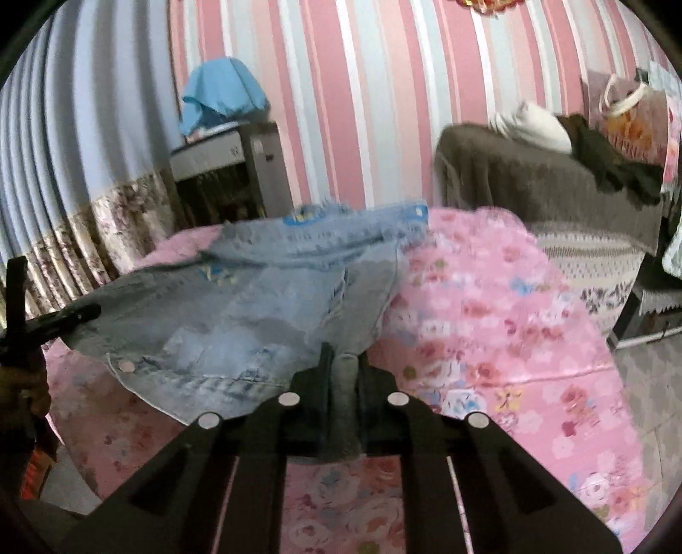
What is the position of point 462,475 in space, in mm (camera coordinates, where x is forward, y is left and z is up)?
(52, -34, -54)

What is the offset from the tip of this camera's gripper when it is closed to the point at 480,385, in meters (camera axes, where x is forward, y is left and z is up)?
(0.075, -0.128, -0.062)

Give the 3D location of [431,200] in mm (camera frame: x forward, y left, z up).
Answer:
(1034, -384, 338)

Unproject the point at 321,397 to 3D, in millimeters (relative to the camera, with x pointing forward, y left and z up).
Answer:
(80, 6, -39)

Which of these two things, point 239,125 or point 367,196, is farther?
point 367,196

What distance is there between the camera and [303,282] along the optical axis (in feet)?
1.259

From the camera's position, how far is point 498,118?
605mm

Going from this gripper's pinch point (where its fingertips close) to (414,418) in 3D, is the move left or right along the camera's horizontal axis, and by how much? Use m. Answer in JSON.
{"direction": "right", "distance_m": 0.021}

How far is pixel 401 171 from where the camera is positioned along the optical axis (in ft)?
3.262

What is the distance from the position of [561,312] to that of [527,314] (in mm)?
57

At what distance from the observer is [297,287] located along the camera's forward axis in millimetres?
373

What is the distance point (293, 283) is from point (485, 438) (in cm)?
35.1

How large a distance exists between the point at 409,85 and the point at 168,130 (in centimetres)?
111.7

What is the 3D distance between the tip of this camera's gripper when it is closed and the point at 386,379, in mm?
40

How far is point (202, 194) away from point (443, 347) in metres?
0.963

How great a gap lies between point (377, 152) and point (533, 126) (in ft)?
2.032

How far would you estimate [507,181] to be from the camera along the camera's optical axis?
1.617 feet

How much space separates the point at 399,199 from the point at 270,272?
0.809 m

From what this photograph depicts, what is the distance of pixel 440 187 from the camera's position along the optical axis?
985 mm

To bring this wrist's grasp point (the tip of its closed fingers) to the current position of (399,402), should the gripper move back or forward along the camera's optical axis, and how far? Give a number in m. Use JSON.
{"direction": "back", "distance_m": 0.054}

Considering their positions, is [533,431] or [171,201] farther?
[171,201]

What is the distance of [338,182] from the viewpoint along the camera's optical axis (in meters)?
1.078

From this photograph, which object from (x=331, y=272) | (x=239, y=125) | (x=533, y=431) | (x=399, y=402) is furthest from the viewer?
(x=239, y=125)

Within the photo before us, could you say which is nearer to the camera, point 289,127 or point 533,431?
point 533,431

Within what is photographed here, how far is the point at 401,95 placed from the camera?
80.8cm

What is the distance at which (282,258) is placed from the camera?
44.8 centimetres

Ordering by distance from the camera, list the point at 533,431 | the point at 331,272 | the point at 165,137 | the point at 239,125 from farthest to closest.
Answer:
the point at 165,137
the point at 239,125
the point at 331,272
the point at 533,431
